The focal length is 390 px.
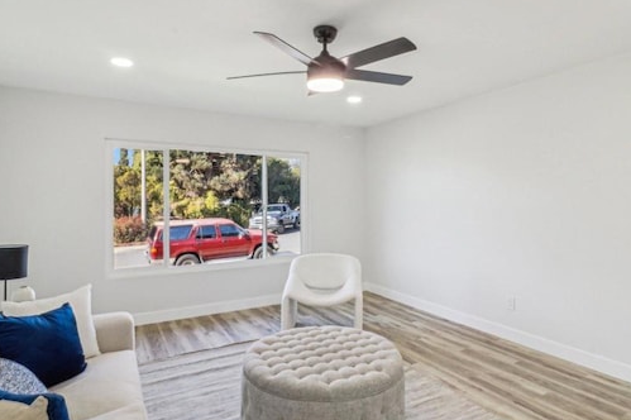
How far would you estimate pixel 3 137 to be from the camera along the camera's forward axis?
13.3ft

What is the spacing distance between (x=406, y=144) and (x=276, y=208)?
6.47 feet

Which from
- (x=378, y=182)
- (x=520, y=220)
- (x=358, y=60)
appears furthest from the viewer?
(x=378, y=182)

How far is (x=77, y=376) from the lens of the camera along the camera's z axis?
2.13 m

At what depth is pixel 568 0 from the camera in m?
2.20

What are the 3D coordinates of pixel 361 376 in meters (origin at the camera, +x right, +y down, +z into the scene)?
(0.24, 0.86, 1.99)

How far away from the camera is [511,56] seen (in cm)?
304

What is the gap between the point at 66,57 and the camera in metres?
3.25

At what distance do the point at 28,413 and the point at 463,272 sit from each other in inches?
161

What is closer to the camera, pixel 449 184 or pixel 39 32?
pixel 39 32

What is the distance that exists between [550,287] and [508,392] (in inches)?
47.3

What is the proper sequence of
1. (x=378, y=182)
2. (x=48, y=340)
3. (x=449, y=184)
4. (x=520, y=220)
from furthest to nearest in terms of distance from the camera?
(x=378, y=182) > (x=449, y=184) > (x=520, y=220) > (x=48, y=340)

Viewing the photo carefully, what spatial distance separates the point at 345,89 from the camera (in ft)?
13.1

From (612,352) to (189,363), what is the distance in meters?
3.53

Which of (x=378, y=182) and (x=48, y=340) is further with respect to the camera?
(x=378, y=182)

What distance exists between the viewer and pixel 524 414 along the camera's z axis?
2471 mm

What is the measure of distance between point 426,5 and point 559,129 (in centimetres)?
193

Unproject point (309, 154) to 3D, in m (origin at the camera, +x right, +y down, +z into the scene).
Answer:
(-0.07, -0.78, 5.61)

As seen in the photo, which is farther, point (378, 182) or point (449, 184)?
point (378, 182)

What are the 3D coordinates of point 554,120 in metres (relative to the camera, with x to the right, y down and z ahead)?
(2.17, -0.81, 3.43)

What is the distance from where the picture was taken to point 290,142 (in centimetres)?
546

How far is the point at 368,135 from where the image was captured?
5.95 metres

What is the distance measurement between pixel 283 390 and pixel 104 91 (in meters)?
3.67
